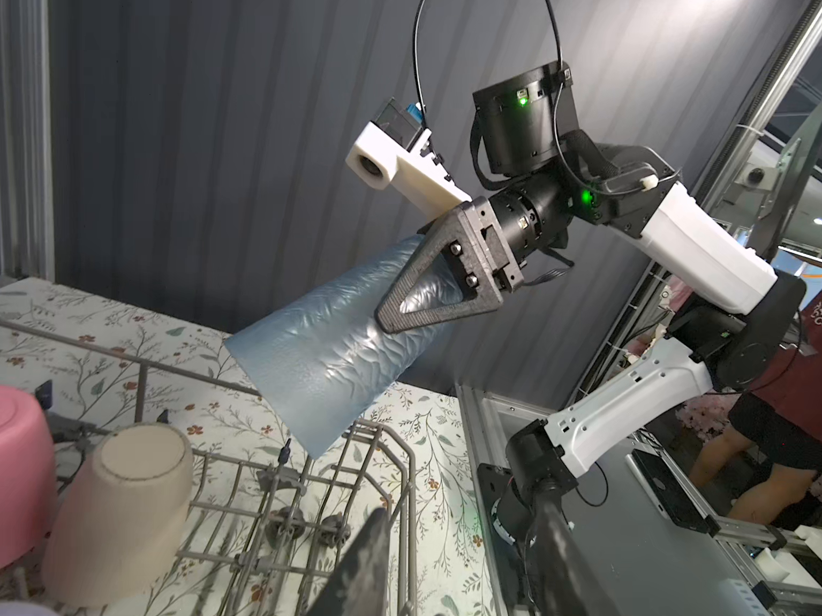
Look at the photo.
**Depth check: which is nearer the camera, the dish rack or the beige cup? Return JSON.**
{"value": "beige cup"}

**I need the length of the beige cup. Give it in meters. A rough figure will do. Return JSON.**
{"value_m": 0.13}

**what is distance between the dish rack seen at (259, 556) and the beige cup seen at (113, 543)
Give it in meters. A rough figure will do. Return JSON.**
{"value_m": 0.13}

